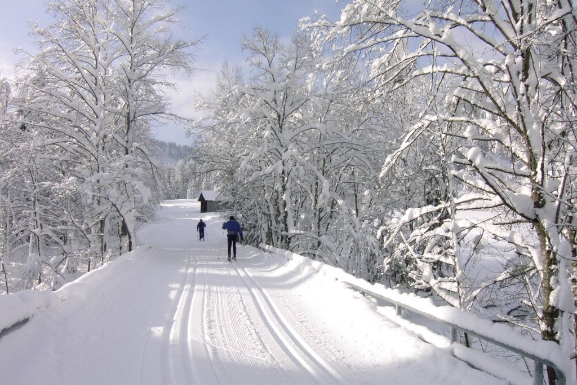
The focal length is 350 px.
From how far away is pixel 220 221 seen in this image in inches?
1977

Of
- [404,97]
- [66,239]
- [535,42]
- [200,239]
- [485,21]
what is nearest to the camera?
[535,42]

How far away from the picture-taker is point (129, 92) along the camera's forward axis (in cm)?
1531

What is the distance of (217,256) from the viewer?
16.7 meters

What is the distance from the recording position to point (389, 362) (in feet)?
14.0

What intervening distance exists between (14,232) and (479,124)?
19.9 meters

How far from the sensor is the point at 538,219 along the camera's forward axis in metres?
3.84

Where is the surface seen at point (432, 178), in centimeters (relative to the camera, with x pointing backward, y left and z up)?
(-1006, -412, 41)

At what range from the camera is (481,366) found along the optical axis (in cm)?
353

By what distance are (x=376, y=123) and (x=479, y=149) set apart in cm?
1178

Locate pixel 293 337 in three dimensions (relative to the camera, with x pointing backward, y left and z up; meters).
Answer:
(-5.08, -0.08, -2.10)

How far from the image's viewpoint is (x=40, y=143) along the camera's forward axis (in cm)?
1252

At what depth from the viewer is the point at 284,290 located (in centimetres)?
827

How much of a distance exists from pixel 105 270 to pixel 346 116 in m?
11.6

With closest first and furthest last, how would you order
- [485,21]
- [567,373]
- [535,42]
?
[567,373] → [535,42] → [485,21]

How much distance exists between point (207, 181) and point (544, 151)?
18096 mm

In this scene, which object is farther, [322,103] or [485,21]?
[322,103]

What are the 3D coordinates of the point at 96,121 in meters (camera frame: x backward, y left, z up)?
(-13.46, 7.34, 2.73)

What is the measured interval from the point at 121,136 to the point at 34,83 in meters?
5.66

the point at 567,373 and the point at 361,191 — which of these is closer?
the point at 567,373

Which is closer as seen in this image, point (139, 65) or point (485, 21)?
point (485, 21)

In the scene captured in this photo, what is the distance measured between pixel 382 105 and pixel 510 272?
3147mm

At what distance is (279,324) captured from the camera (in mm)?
5676
